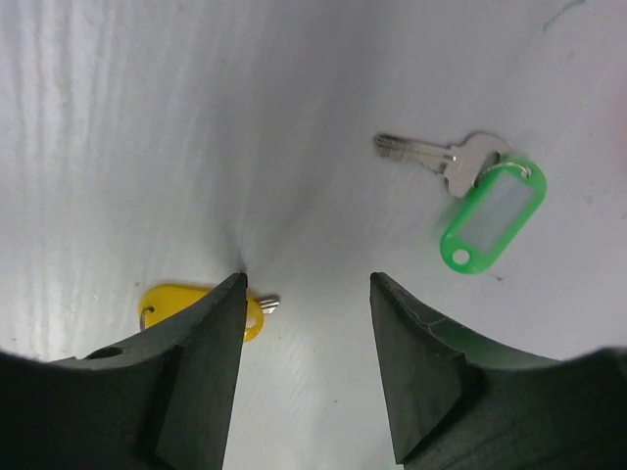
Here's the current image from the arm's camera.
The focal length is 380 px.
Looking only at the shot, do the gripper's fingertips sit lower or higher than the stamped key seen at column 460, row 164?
Lower.

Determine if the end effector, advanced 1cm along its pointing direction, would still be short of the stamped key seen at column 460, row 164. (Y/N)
Y.

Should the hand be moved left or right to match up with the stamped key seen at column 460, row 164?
Right.

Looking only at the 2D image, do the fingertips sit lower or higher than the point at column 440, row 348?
Higher.

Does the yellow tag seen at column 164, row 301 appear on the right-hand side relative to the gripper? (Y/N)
N.

